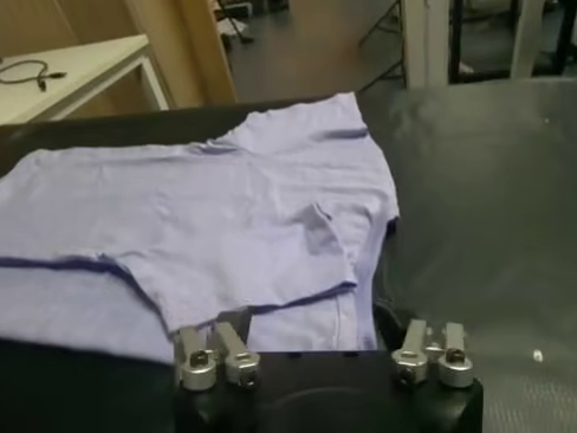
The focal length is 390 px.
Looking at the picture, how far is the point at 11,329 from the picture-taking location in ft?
1.070

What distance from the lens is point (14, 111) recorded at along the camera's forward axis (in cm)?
85.8

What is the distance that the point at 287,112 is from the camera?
1.768 ft

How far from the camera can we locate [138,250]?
0.373 metres

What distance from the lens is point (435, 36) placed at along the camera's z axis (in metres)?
1.106

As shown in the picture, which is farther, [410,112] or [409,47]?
[409,47]

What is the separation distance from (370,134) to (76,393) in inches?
14.85

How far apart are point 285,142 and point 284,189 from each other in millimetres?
99

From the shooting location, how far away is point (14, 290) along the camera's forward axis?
0.366 metres

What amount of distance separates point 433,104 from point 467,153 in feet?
0.378

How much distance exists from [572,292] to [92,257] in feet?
1.277

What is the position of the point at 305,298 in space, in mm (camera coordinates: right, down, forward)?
(13, 60, 284)

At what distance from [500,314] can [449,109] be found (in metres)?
0.291

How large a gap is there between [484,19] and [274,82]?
1.673 m

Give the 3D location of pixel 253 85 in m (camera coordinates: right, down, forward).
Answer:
(-0.277, -1.035, 3.106)

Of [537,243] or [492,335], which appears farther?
[537,243]

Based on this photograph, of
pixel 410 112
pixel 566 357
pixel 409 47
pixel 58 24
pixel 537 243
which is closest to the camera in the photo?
pixel 566 357

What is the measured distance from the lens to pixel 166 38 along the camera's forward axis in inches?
83.91

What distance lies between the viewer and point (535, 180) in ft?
1.105

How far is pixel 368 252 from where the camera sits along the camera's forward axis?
1.008 ft

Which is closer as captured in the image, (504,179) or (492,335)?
(492,335)

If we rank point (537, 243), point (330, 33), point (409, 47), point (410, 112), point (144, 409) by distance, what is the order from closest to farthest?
point (144, 409)
point (537, 243)
point (410, 112)
point (409, 47)
point (330, 33)

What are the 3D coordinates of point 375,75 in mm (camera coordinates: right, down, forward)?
(614, -997, 2745)
